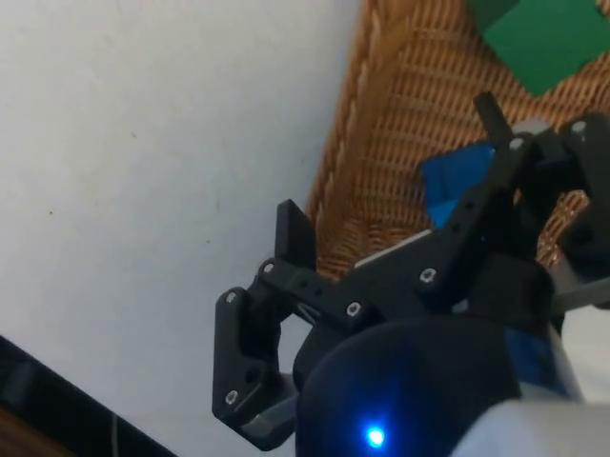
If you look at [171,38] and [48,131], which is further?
[48,131]

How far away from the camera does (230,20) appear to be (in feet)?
1.18

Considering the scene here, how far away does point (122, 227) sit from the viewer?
483 millimetres

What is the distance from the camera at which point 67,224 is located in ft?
1.59

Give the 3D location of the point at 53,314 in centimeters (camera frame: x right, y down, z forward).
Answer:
(-24.6, 7.4, 56.8)

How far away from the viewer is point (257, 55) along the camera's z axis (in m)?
0.37

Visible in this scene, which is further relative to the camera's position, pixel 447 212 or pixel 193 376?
pixel 193 376

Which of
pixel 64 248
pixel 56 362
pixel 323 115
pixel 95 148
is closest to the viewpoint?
pixel 323 115

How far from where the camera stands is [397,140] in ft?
1.30

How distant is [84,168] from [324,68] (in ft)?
0.66

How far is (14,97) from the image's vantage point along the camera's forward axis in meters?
0.41

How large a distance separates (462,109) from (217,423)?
48.2 cm

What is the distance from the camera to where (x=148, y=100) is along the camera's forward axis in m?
0.40

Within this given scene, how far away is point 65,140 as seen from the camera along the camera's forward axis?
16.81 inches

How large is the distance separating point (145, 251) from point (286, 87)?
203 mm

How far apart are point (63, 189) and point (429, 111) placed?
287 mm

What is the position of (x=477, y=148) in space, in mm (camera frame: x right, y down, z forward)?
(111, -59, 380)

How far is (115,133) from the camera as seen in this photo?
421mm

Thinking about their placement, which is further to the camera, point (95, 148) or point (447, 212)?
point (95, 148)

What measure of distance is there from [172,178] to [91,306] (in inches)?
7.30

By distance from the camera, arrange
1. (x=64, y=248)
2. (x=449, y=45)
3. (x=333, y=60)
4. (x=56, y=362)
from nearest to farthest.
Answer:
1. (x=449, y=45)
2. (x=333, y=60)
3. (x=64, y=248)
4. (x=56, y=362)

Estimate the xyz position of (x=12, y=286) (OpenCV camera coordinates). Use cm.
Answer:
(-27.3, 4.4, 54.2)

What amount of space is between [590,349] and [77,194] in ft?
1.57
